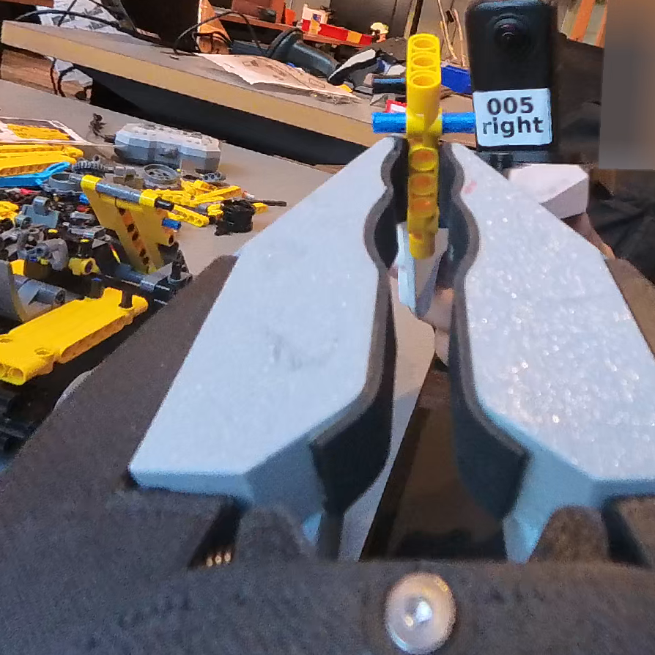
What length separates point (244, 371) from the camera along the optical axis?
0.082 metres

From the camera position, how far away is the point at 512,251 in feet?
0.304

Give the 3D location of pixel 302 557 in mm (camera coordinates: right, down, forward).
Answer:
(-1, 21, 64)

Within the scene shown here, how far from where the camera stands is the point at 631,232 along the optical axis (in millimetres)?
1025

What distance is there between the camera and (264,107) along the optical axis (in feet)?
2.567

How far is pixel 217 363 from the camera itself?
83 millimetres

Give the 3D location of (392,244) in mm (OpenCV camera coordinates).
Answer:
(13, -17, 109)

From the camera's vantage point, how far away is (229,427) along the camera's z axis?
3.01 inches

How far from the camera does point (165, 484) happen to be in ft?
0.239

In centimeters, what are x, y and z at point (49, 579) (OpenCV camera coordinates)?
(-2.5, 2.2, 6.7)

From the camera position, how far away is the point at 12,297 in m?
0.255

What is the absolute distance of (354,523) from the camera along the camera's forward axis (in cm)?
25.6
